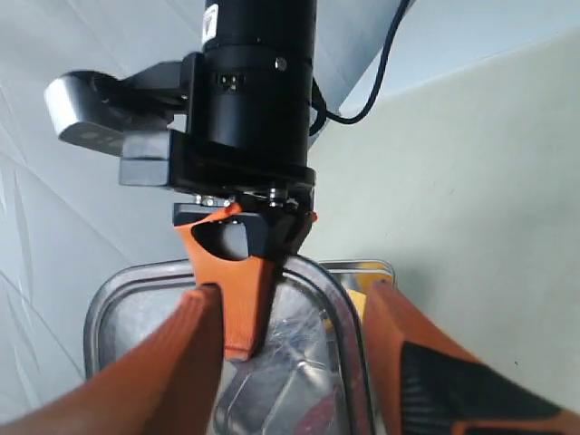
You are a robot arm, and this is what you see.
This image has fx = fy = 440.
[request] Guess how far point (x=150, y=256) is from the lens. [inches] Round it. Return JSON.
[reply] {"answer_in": 30}
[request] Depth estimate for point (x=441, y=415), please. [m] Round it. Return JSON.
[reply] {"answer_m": 0.07}
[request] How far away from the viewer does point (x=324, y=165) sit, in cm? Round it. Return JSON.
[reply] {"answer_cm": 85}
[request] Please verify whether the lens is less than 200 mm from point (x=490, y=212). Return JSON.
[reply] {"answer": false}
